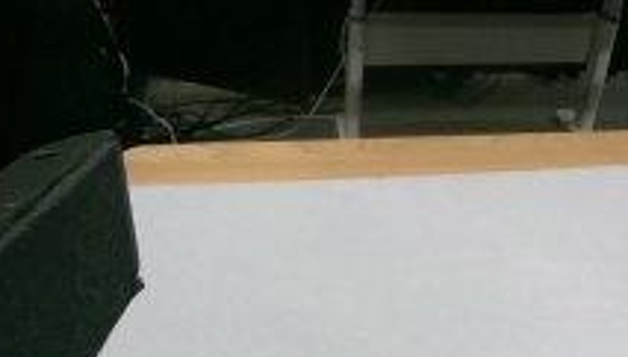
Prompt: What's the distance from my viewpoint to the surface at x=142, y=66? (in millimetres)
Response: The surface at x=142, y=66 sits about 2141 millimetres away.

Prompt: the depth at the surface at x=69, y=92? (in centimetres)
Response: It's about 151.1 centimetres away.

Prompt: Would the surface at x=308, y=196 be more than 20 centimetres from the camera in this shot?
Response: Yes

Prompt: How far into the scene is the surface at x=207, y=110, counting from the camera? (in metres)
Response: Somewhere near 2.200 metres.

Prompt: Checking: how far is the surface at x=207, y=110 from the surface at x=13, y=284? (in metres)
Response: They're about 2.162 metres apart.

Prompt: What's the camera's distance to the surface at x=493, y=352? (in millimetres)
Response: Depth: 318 millimetres.

